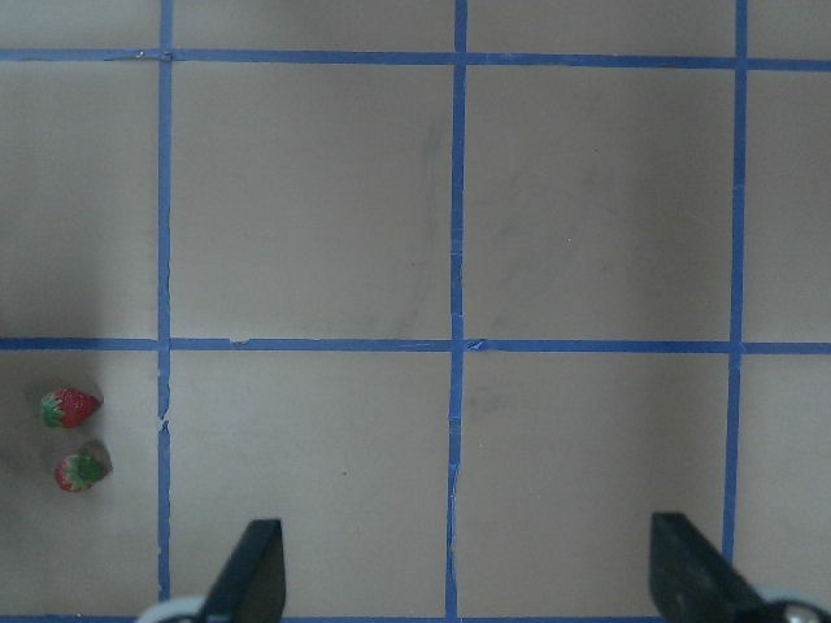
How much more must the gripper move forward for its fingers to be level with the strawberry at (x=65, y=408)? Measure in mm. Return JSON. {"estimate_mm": 310}
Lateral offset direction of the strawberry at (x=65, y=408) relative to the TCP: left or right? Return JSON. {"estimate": "left"}
